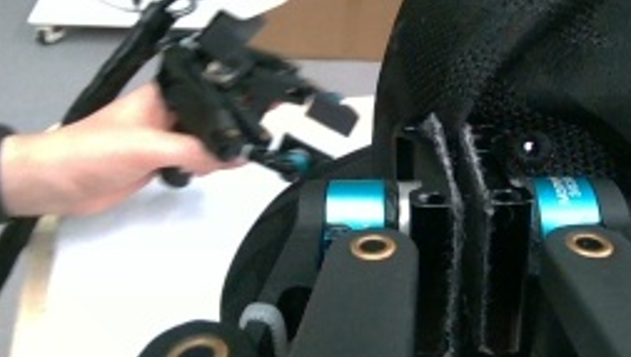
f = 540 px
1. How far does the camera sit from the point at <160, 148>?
Around 37 centimetres.
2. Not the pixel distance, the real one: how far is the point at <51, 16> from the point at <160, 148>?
Around 214 centimetres.
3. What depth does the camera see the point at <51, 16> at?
Around 220 centimetres.
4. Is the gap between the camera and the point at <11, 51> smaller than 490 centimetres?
Yes.
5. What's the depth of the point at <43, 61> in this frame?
Around 222 centimetres.
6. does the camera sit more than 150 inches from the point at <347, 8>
No.
